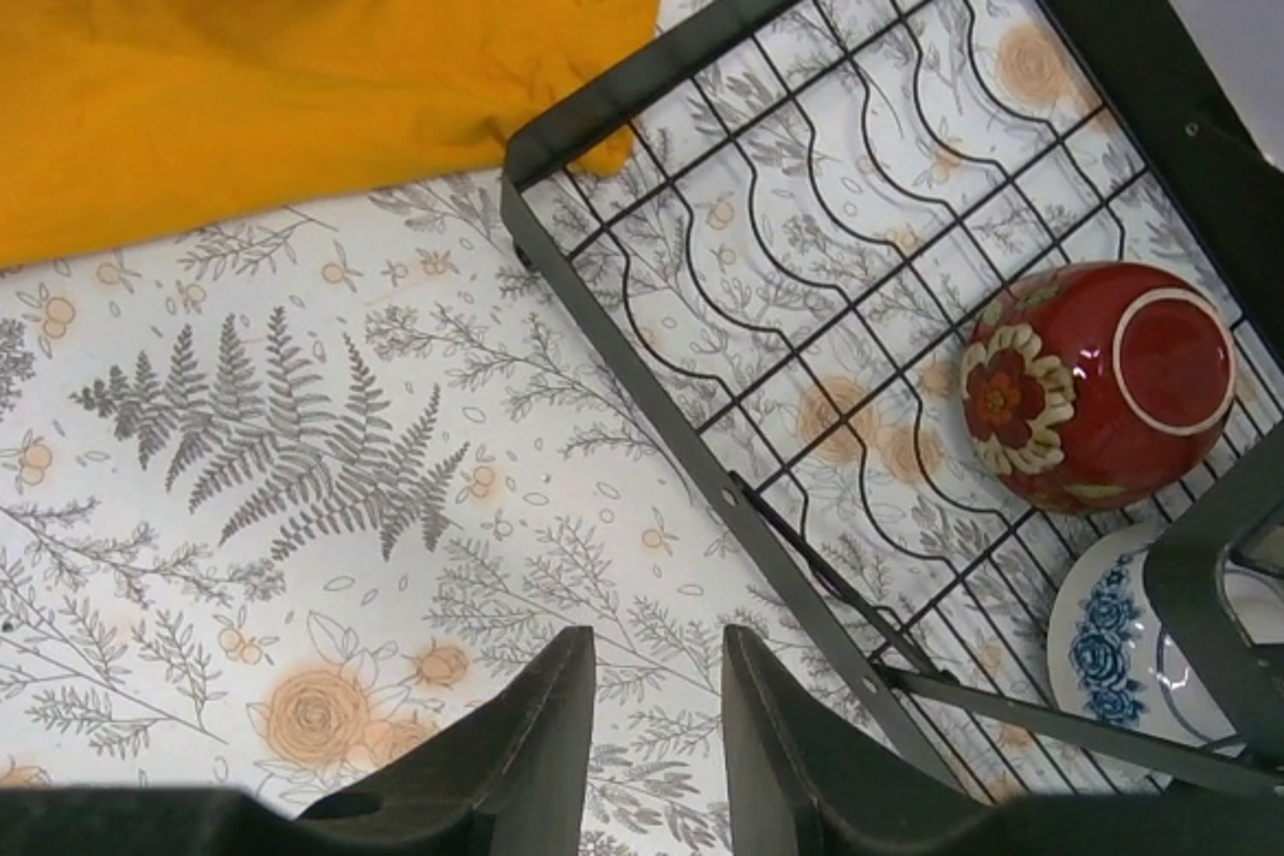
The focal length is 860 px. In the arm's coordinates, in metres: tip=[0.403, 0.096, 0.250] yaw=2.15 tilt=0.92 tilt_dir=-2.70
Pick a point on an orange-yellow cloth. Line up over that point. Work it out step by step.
Orange-yellow cloth: pixel (125, 121)
Spot straight below the gripper: (575, 597)
Offset right in the image ≈ -0.181 m
Offset up in the image ≈ 0.193 m
Image right, in the arm's axes = (cos(yaw), sin(yaw)) = (cos(2.15), sin(2.15)) = (-0.547, 0.837)
Image up, in the arm's axes = (-sin(yaw), cos(yaw)) = (-0.837, -0.547)
Move = offset right × image right + offset up × image up = -0.181 × (-0.547, 0.837) + 0.193 × (-0.837, -0.547) = (-0.063, -0.257) m
Target = tip + move = (0.403, 0.096) + (-0.063, -0.257) = (0.340, -0.161) m
Length of the move = √((-0.063)² + (-0.257)²) = 0.265 m
Lined up to begin with (within 0.02 m)? 0.265 ≥ 0.02, so no
